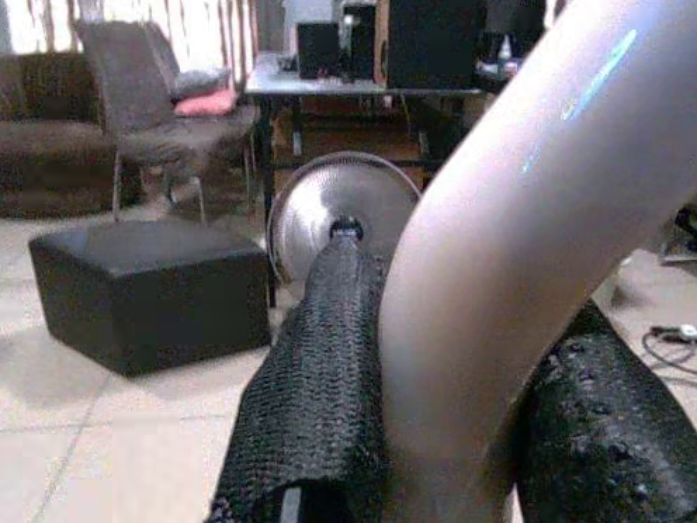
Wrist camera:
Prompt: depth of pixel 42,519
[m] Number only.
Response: 1.032

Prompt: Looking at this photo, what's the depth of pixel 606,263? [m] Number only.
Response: 0.063

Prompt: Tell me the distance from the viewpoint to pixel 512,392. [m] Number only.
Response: 0.064

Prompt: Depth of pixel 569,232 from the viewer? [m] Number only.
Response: 0.058

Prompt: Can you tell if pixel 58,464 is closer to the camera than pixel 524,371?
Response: no

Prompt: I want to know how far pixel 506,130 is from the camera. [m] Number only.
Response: 0.061

